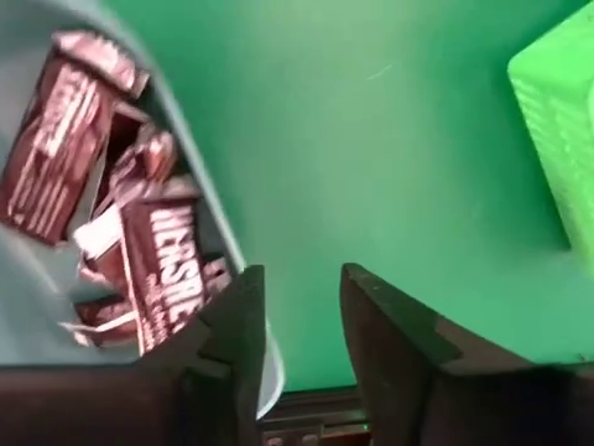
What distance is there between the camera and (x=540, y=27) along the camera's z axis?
16.3cm

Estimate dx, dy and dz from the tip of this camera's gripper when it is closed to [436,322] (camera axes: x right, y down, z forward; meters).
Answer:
(0.026, 0.000, -0.031)

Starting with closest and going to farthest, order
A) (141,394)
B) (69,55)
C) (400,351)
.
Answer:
1. (141,394)
2. (400,351)
3. (69,55)

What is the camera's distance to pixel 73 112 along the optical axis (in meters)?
0.129

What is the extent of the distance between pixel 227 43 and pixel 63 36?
53 millimetres

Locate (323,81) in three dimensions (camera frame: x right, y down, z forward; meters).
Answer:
(0.010, -0.053, 0.154)

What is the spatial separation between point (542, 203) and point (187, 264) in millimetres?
172

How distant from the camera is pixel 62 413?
1.33 inches

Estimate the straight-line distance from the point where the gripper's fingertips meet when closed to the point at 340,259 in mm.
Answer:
89

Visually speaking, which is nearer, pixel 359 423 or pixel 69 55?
pixel 69 55

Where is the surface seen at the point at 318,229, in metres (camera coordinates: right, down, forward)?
(0.009, 0.003, 0.185)

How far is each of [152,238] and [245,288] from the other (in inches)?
2.55

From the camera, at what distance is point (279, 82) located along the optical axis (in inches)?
5.91

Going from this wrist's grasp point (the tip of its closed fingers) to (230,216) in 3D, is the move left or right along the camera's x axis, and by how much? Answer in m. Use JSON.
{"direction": "left", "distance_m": 0.029}

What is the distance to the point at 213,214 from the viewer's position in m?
0.167

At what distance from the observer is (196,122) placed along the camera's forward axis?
150 millimetres

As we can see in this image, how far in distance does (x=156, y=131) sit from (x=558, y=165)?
155 millimetres

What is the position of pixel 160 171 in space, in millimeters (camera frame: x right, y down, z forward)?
(-47, -18, 136)

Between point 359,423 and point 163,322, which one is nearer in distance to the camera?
point 163,322

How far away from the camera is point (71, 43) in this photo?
12.3 centimetres

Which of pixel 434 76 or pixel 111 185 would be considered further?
pixel 434 76

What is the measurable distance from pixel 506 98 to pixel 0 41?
0.191m

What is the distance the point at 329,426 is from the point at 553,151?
0.179 metres

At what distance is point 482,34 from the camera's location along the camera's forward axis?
15.9 centimetres

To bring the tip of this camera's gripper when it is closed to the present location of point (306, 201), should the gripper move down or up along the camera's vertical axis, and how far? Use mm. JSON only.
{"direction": "up", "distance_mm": 28}

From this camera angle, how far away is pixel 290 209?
0.581 ft

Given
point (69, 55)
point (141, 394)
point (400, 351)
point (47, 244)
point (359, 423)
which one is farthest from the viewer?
point (359, 423)
